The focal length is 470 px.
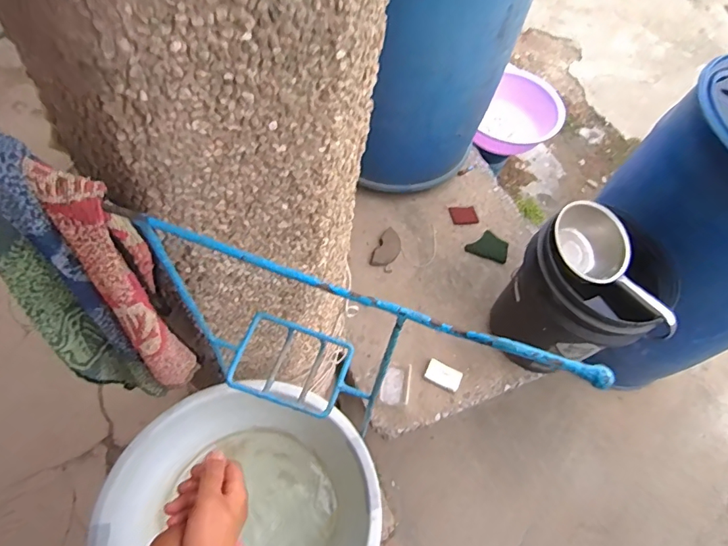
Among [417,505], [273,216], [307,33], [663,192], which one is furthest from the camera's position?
[417,505]

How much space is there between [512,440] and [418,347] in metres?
0.498

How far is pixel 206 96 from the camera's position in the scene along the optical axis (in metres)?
0.340

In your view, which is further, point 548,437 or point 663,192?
point 548,437

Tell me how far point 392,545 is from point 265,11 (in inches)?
47.86

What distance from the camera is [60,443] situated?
3.880ft

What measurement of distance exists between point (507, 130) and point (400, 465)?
119.9 cm

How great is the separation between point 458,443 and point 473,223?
26.29 inches

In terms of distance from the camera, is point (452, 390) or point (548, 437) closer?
point (452, 390)

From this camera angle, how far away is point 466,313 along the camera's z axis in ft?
4.124

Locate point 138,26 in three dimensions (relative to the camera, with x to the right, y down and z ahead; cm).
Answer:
(-13.4, -14.7, 28.5)

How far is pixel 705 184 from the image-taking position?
991 mm

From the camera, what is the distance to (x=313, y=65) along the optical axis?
350 millimetres

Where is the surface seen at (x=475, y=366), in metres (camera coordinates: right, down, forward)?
(0.286, 0.238, 1.176)

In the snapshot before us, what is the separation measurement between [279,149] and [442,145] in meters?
0.949

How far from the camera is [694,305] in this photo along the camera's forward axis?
3.456 ft

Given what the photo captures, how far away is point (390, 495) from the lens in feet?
4.316

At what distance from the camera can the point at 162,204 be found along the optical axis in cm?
41.2

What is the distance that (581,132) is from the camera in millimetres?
2191

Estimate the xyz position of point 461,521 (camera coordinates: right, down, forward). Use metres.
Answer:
(0.274, 0.695, 1.295)

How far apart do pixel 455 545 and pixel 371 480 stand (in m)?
0.799

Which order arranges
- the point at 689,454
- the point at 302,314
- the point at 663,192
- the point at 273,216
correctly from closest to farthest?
1. the point at 273,216
2. the point at 302,314
3. the point at 663,192
4. the point at 689,454

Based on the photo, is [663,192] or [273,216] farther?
[663,192]
